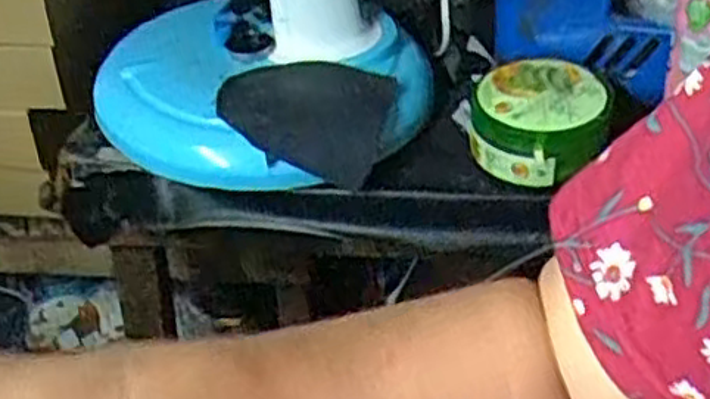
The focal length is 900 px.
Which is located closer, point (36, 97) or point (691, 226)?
point (691, 226)

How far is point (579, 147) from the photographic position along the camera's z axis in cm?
68.2

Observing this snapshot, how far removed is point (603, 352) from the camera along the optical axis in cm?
31.8

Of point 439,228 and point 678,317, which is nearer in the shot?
point 678,317

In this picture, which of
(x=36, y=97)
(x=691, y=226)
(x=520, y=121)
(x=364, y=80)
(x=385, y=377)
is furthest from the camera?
(x=36, y=97)

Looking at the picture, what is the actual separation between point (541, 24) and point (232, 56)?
0.262 meters

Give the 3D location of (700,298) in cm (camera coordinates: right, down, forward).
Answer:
(10.3, 2.9, 27.9)

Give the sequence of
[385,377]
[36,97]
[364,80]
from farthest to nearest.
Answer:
[36,97], [364,80], [385,377]

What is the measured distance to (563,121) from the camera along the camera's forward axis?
669 millimetres

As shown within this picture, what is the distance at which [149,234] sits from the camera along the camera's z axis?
2.495ft

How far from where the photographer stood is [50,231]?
1026 millimetres

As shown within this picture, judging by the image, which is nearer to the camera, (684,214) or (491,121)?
(684,214)

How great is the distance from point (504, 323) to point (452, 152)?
41.7cm

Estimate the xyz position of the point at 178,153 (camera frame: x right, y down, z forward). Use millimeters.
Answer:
(-141, -37, 709)

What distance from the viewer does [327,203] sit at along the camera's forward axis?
72.2 cm

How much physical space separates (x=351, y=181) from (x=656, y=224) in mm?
430

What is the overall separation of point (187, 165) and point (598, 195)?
1.460ft

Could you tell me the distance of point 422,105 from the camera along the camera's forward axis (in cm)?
77.1

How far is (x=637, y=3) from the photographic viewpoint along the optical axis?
0.700 m

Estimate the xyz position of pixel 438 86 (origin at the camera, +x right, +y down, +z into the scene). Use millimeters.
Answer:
(72, -99, 795)

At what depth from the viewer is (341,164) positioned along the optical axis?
716mm

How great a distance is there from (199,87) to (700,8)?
0.377 meters

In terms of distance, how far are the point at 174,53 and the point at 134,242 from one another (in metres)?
0.170
